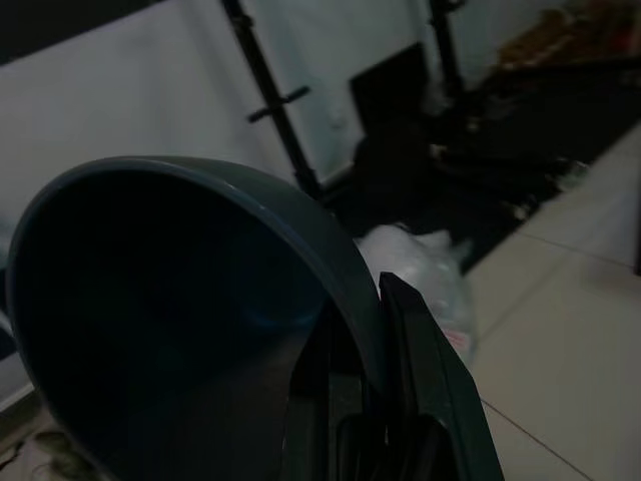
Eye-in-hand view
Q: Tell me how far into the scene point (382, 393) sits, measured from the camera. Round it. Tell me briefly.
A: Somewhere near 0.07 meters.
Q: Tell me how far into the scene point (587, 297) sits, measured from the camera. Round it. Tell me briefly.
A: Somewhere near 0.93 meters.
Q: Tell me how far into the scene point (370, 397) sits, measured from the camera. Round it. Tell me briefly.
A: Somewhere near 0.07 meters.
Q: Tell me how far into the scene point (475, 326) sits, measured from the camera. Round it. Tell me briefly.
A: Somewhere near 0.97 meters.
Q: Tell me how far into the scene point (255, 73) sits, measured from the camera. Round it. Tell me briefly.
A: Somewhere near 1.28 meters.
